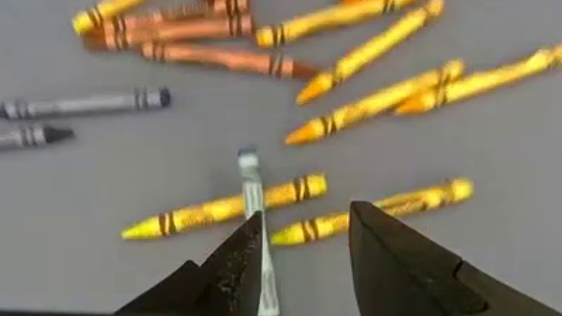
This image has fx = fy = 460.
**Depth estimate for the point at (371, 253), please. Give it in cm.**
The distance from the camera to the point at (371, 253) is 9.0cm.

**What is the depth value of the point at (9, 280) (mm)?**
The camera sees the point at (9, 280) at a depth of 192mm.

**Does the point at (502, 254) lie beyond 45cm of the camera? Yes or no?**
no

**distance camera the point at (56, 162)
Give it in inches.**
The point at (56, 162) has a depth from the camera of 8.3in.

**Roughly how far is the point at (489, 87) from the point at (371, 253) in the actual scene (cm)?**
Taking depth into account, the point at (489, 87) and the point at (371, 253) are 16.3cm apart.

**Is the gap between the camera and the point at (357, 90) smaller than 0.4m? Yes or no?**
yes

